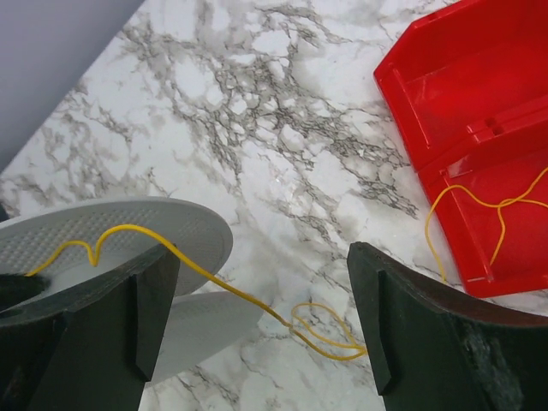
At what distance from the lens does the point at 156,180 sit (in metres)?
0.45

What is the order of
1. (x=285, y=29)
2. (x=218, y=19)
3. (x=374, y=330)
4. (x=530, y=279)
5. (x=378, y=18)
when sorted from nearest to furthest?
(x=374, y=330), (x=530, y=279), (x=378, y=18), (x=285, y=29), (x=218, y=19)

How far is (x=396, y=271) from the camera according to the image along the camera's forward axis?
0.10m

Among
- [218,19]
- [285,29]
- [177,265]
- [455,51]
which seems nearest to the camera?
[177,265]

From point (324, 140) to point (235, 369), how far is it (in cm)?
27.0

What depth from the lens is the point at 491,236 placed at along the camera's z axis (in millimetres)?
305

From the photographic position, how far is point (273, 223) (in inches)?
15.04

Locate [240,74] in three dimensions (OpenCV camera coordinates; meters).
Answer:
(-0.049, -0.178, 0.451)

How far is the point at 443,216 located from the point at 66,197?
507mm

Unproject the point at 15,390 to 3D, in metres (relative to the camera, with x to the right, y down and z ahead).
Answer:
(-0.047, 0.033, 0.060)

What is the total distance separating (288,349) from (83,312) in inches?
11.70

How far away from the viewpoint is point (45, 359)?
0.06 metres

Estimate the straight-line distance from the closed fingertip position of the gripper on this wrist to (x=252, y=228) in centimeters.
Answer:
24.1

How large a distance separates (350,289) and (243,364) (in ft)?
0.45

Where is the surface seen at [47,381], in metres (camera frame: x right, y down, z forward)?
(-0.045, 0.034, 0.065)

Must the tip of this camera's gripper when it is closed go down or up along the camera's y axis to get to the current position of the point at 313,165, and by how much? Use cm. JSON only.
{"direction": "up", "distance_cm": 6.7}

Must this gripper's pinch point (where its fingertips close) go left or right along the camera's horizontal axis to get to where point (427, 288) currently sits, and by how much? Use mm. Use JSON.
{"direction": "right", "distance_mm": 47}

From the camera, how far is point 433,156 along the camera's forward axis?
0.965 feet

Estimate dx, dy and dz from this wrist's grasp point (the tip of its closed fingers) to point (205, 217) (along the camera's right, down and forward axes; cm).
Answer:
(-4.2, -1.2, 8.1)

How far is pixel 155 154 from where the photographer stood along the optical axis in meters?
0.46

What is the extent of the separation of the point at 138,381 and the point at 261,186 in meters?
0.30

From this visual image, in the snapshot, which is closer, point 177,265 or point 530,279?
point 177,265

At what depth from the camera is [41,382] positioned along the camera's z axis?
0.209 feet

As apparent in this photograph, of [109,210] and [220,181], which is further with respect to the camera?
[220,181]

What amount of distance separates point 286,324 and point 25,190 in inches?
18.87

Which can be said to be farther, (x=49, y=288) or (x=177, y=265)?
(x=49, y=288)

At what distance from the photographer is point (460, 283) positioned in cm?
30.7
